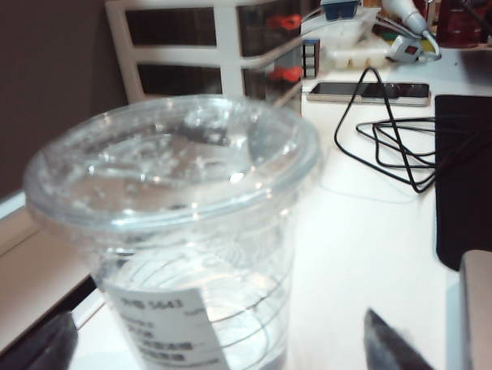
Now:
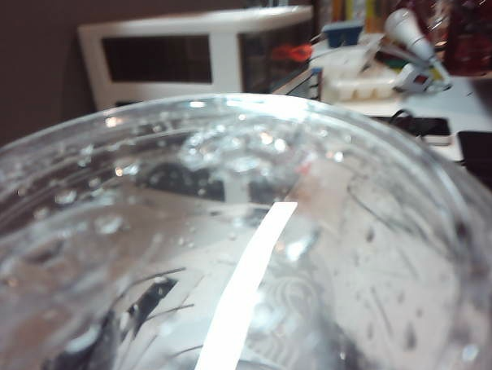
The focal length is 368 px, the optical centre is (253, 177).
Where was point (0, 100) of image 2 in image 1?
[46, 61]
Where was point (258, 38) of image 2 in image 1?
[254, 11]
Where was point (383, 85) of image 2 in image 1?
[377, 55]
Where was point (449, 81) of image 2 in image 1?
[439, 52]
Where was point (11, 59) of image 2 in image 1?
[54, 27]
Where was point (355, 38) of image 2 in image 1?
[351, 11]
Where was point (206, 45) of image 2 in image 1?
[211, 16]
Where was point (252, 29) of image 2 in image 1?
[248, 3]
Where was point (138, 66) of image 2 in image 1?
[155, 34]
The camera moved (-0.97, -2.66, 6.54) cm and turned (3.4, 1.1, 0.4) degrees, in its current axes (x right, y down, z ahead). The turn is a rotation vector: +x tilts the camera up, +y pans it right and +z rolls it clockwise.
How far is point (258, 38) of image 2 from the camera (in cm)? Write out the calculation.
Match in image 1: (254, 11)
Lens distortion: small
Without the rotation = (254, 11) rotated by (-3.4, -1.1, -0.4) degrees = (246, 37)
Shift in x = 246 − 258 = -12 px
Pixels from centre = 246 − 253 = -7 px
Depth = (focal length × move right − pixels from centre × move ahead) ÷ shift = (368 × (-0.97) − (-7) × 6.54) ÷ (-12) = (-356.96 − (-45.78)) ÷ (-12) = -311.18 ÷ (-12) = 25.9 cm
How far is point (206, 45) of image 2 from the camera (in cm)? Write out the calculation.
Match in image 1: (211, 16)
Lens distortion: small
Without the rotation = (211, 16) rotated by (-3.4, -1.1, -0.4) degrees = (204, 41)
Shift in y = 41 − 45 = -4 px, too small to triangulate
Depth by eye ≈ 25.6 cm
